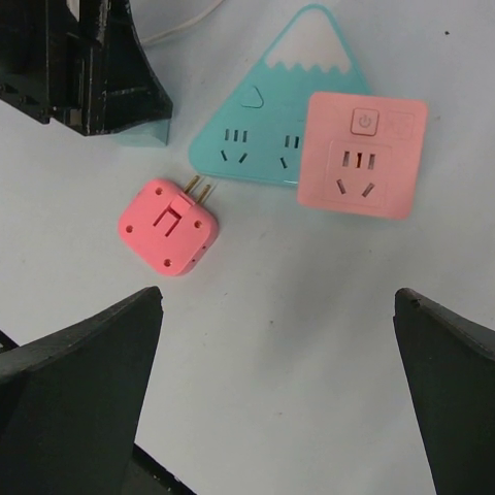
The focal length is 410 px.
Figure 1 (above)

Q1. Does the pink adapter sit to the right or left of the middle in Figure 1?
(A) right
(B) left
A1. A

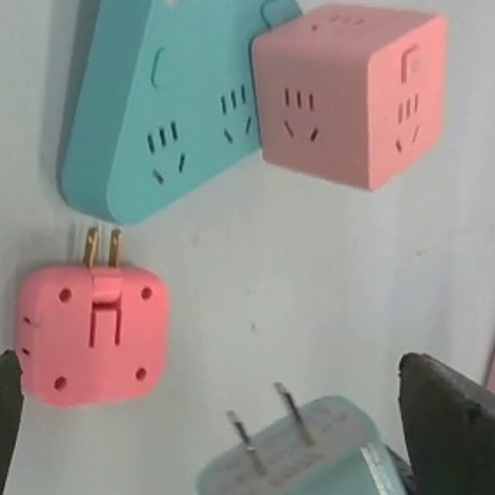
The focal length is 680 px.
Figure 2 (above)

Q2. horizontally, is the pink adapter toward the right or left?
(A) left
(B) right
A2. B

